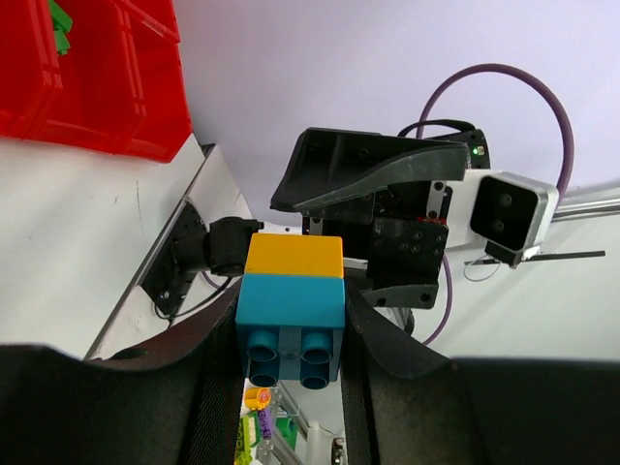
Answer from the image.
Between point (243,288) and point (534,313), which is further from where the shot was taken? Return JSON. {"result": "point (534,313)"}
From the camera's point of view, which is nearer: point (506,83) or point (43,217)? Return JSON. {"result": "point (43,217)"}
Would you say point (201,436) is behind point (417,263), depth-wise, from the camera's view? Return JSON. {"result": false}
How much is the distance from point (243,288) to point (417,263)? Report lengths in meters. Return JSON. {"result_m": 0.176}
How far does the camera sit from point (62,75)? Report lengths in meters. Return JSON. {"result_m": 0.456}
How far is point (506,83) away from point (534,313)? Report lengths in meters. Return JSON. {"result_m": 0.858}
